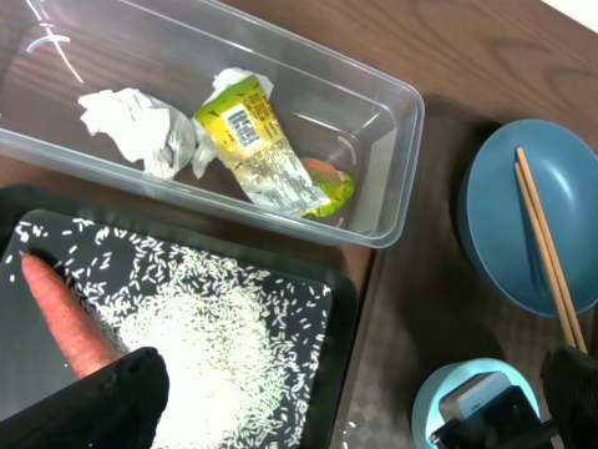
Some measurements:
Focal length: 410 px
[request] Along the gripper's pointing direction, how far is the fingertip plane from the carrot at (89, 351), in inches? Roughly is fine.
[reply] 5 in
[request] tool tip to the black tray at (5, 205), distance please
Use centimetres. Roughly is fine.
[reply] 32 cm
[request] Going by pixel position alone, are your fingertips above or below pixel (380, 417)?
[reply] above
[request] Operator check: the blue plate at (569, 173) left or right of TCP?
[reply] right
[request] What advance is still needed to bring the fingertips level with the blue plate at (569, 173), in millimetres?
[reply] 367 mm
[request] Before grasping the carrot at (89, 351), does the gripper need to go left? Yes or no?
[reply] yes
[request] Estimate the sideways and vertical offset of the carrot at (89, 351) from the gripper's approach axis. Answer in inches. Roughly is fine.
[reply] left: 7 in; down: 5 in
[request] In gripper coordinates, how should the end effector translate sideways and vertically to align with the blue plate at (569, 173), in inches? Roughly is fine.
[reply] right: 10 in; down: 3 in
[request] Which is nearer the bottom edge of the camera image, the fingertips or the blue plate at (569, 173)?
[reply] the fingertips
